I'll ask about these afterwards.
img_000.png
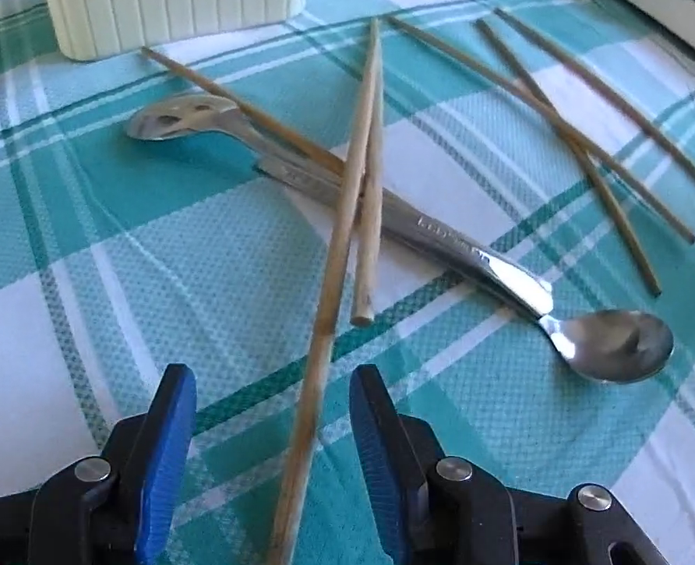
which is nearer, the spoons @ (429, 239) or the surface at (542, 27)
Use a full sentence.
The nearer to the camera, of the spoons @ (429, 239) and the surface at (542, 27), is the spoons @ (429, 239).

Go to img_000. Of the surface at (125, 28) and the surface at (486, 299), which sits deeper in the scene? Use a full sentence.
As for the surface at (125, 28) and the surface at (486, 299), the farther away is the surface at (125, 28).

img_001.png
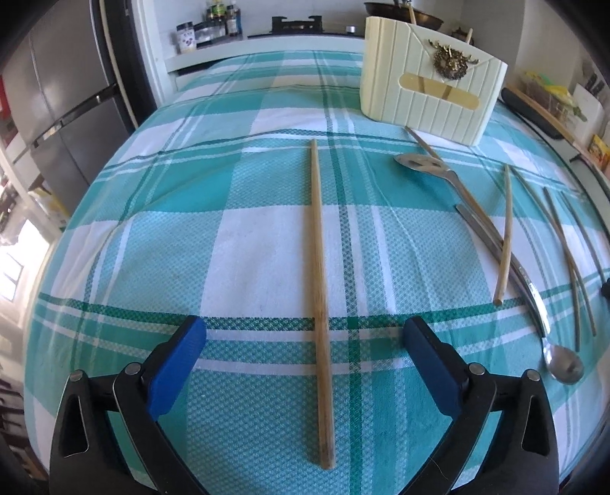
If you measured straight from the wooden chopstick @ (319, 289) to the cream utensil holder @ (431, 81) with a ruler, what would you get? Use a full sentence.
Between the wooden chopstick @ (319, 289) and the cream utensil holder @ (431, 81), the distance is 0.232 metres.

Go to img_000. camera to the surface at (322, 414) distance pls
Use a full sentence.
From where the picture was taken, the surface at (322, 414) is about 0.139 metres away.

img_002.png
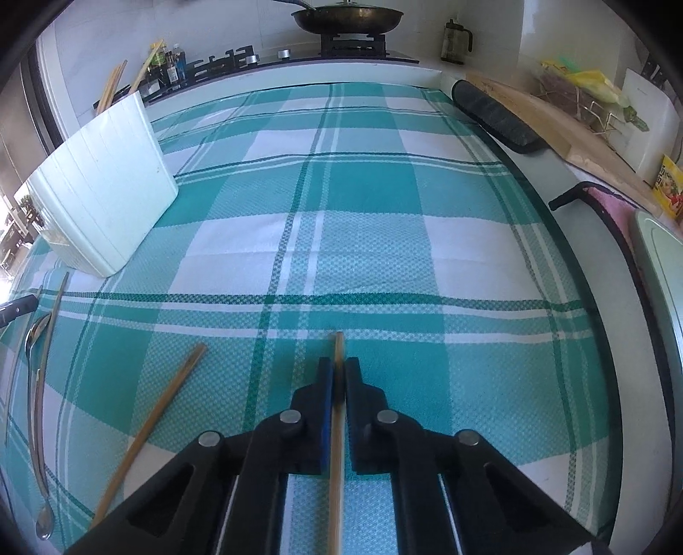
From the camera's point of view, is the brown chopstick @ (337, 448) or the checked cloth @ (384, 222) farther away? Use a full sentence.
Looking at the checked cloth @ (384, 222) and the brown chopstick @ (337, 448), the one further back is the checked cloth.

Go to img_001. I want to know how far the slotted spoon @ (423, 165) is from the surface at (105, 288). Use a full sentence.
Measured in 3D, the distance from the slotted spoon @ (423, 165) to the surface at (105, 288) is 0.261 metres.

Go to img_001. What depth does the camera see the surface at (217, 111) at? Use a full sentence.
The surface at (217, 111) appears at a camera distance of 0.249 metres.

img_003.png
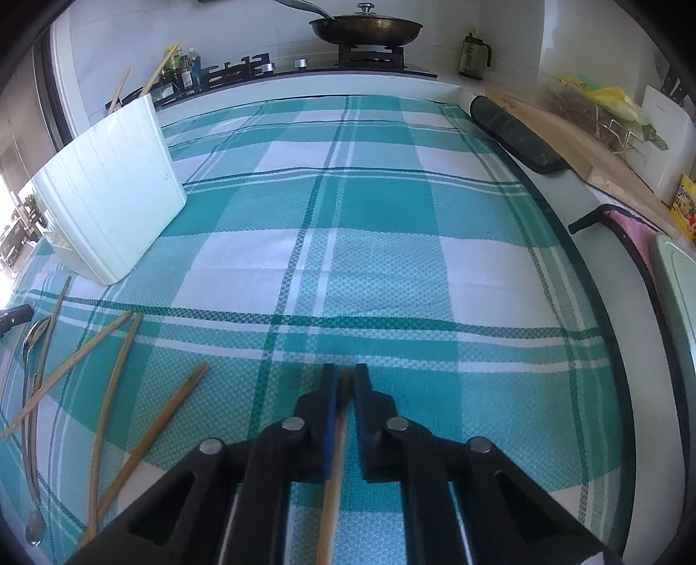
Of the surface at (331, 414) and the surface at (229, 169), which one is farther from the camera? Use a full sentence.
Ranking the surface at (229, 169) and the surface at (331, 414) by depth, the farther comes out as the surface at (229, 169).

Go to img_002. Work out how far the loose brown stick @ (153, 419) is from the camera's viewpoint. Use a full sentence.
Relative to the camera, the loose brown stick @ (153, 419) sits at a depth of 0.109 metres.

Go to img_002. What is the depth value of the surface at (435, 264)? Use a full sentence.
Measured from the camera, the surface at (435, 264) is 0.157 metres away.

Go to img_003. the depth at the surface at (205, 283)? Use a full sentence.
The camera is separated from the surface at (205, 283) by 0.162 metres.

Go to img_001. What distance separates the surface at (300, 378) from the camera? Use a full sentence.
The surface at (300, 378) sits 0.097 metres from the camera.

